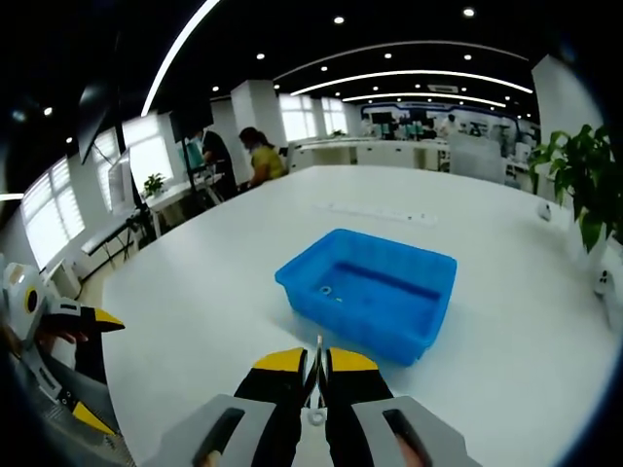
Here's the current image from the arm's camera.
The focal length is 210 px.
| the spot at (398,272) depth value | 0.240m |
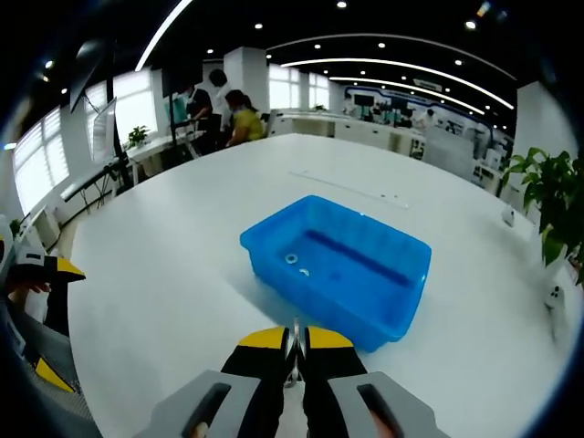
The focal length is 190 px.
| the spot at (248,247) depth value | 0.175m |
